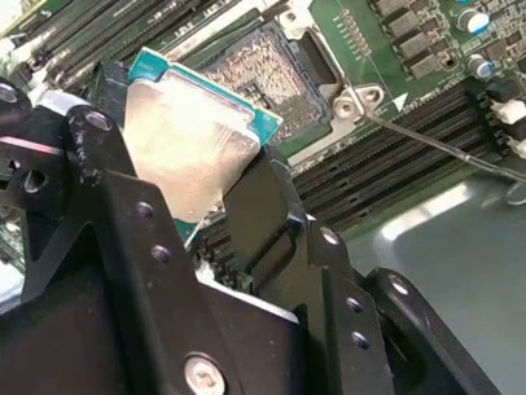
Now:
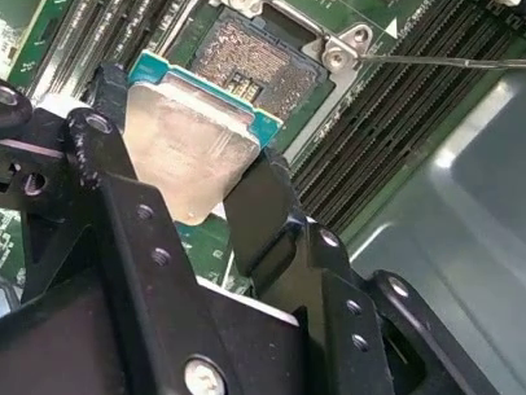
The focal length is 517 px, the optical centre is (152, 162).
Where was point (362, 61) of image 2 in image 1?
[364, 119]
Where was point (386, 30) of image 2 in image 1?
[394, 100]
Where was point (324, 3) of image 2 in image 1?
[356, 54]
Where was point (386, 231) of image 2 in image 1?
hidden
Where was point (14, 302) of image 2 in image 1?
out of view
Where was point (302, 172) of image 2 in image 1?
hidden
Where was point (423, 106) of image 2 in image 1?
[394, 179]
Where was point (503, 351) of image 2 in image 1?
out of view
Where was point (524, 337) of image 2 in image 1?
out of view
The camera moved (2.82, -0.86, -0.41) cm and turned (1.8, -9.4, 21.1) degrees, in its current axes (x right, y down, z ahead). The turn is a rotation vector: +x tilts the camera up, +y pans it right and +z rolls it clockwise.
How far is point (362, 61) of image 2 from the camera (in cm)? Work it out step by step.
Match in image 1: (364, 119)
Lens distortion: small
Corrected for the turn = (364, 119) rotated by (-1.8, 9.4, -21.1) degrees = (438, 37)
Shift in x = 438 - 362 = 76 px
Pixels from centre = 438 - 152 = 286 px
Depth = (focal length · move right - pixels from centre · move ahead) / shift = (517 · 2.82 - 286 · (-0.41)) / 76 = (1457.94 - (-117.26)) / 76 = 1575.2 / 76 = 20.7 cm
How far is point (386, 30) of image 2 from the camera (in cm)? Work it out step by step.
Match in image 1: (394, 100)
Lens distortion: small
Corrected for the turn = (394, 100) rotated by (-1.8, 9.4, -21.1) degrees = (462, 5)
Shift in x = 462 - 386 = 76 px
Pixels from centre = 462 - 152 = 310 px
Depth = (focal length · move right - pixels from centre · move ahead) / shift = (517 · 2.82 - 310 · (-0.41)) / 76 = (1457.94 - (-127.1)) / 76 = 1585.04 / 76 = 20.9 cm
